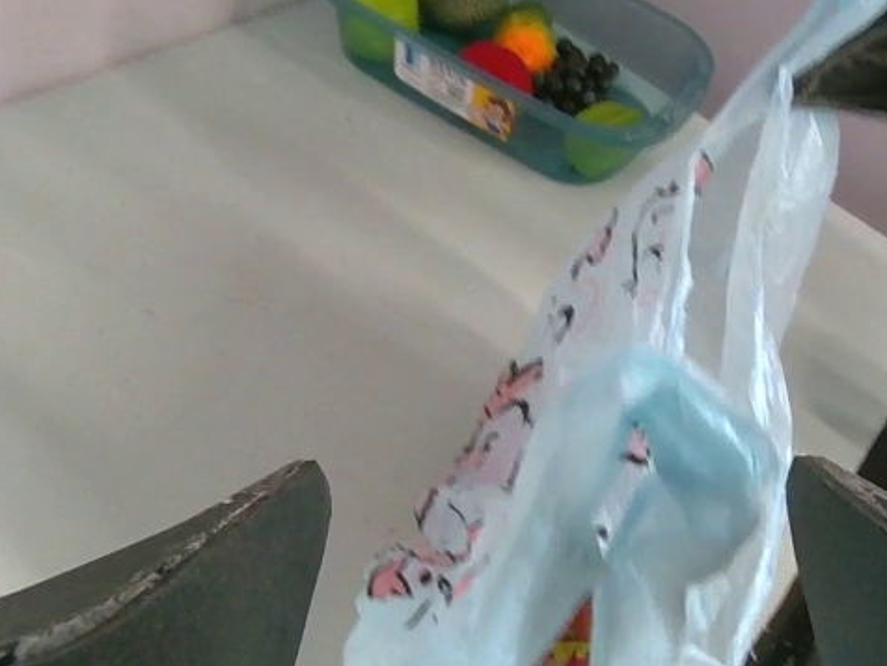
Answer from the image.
Say how far the tool tip is from the bag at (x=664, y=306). (Unit: centimetres) -> 15.6
